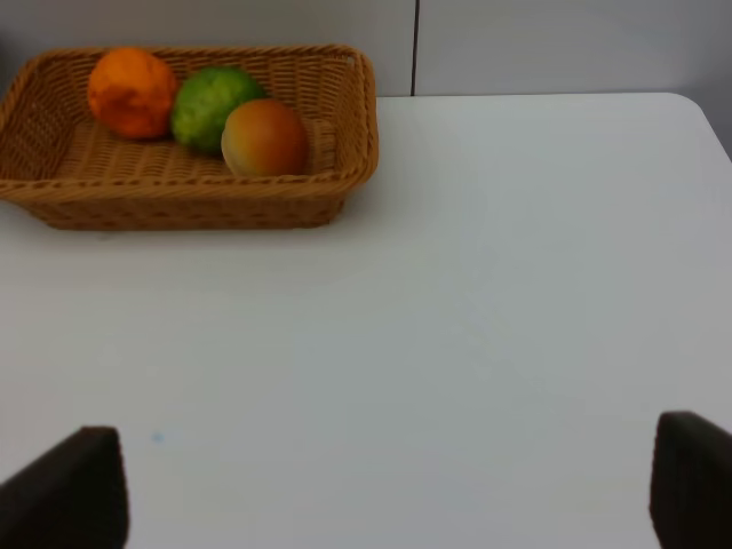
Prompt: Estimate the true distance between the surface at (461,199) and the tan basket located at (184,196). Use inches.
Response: roughly 9.0 inches

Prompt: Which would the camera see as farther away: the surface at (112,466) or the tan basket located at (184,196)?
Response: the tan basket located at (184,196)

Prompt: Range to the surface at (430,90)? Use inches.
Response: roughly 26.9 inches

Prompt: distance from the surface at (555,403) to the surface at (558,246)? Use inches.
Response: roughly 5.8 inches

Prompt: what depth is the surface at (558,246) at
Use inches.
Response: roughly 21.3 inches

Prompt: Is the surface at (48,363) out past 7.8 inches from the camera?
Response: yes

